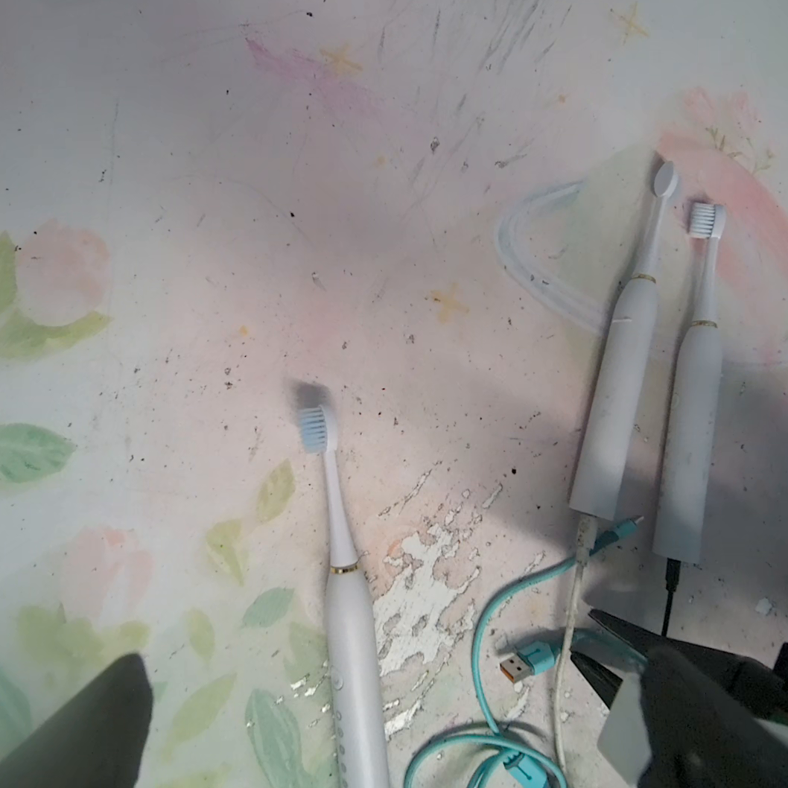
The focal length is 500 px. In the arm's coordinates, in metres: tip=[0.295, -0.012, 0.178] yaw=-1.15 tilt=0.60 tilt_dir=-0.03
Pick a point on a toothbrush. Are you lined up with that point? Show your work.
Toothbrush: at (637, 307)
Where the gripper would land if it went straight down: (299, 502)
Offset right in the image ≈ 0.193 m
Offset up in the image ≈ 0.101 m
Image right, in the arm's axes = (cos(yaw), sin(yaw)) = (cos(-1.15), sin(-1.15)) = (0.408, -0.913)
Image up, in the arm's axes = (-sin(yaw), cos(yaw)) = (0.913, 0.408)
Move = offset right × image right + offset up × image up = 0.193 × (0.408, -0.913) + 0.101 × (0.913, 0.408) = (0.171, -0.135) m
Goal = tip + move = (0.295, -0.012) + (0.171, -0.135) = (0.466, -0.147) m
Distance to move = √(0.171² + (-0.135)²) = 0.218 m
Lined up (within 0.02 m)? 0.218 ≥ 0.02, so no
